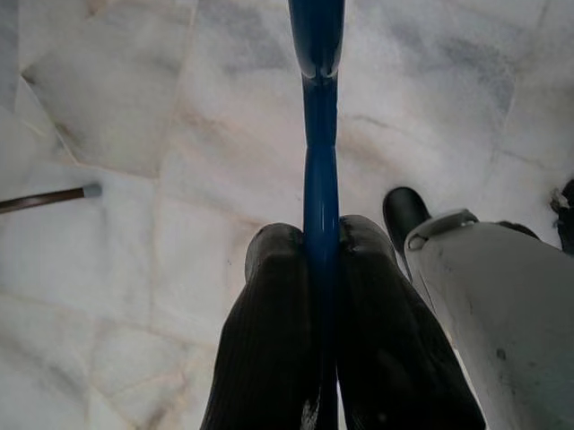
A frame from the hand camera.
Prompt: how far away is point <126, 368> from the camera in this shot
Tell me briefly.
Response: Close to 71.0 cm.

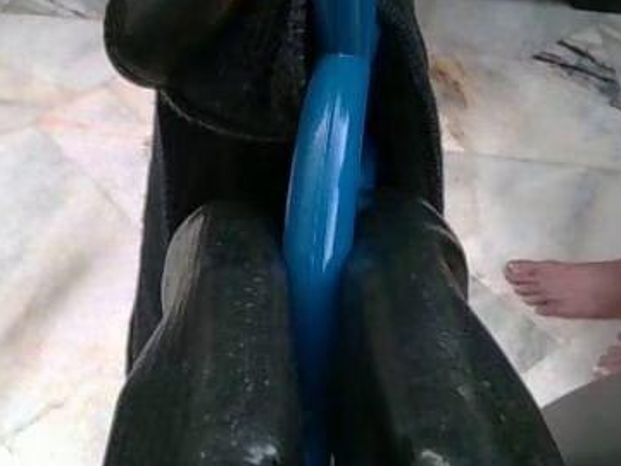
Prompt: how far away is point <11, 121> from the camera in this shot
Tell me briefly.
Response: Close to 109.9 cm.

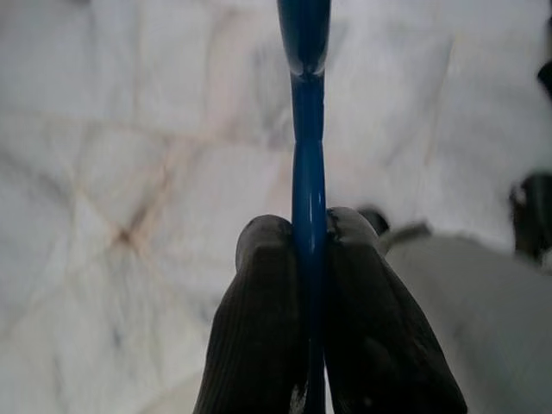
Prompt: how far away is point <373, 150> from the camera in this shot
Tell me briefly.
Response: Close to 61.7 cm.

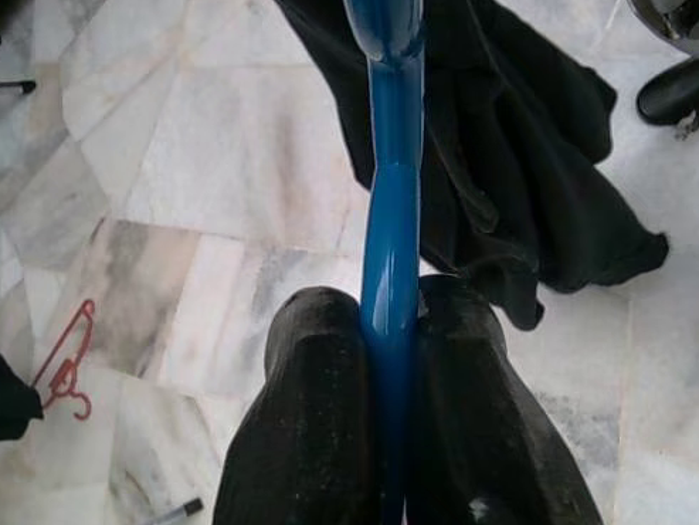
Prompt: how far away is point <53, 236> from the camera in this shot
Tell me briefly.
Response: Close to 124.9 cm.

